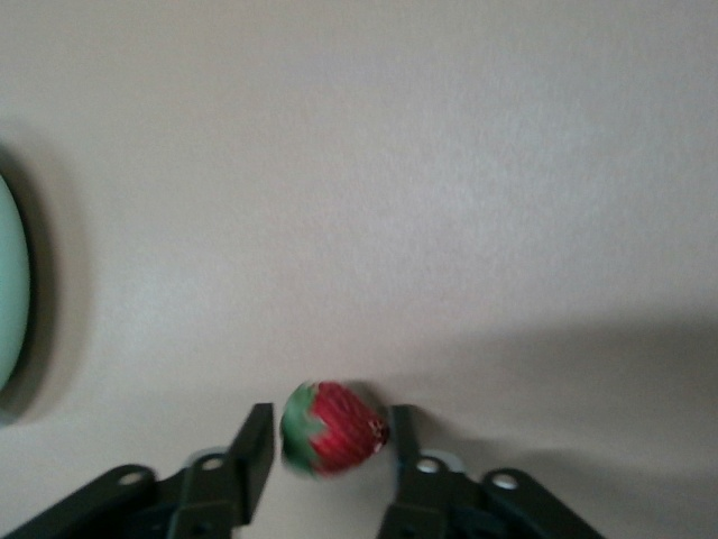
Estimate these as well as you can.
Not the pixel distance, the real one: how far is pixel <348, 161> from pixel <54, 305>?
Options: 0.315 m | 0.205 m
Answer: 0.205 m
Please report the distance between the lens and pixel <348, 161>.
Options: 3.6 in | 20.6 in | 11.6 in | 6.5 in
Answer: 6.5 in
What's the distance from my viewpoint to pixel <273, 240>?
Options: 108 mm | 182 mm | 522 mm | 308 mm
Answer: 182 mm
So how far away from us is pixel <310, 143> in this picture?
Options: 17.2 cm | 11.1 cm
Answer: 17.2 cm
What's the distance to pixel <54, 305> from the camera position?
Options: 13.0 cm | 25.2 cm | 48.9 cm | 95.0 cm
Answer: 25.2 cm
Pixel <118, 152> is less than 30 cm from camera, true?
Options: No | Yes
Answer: Yes
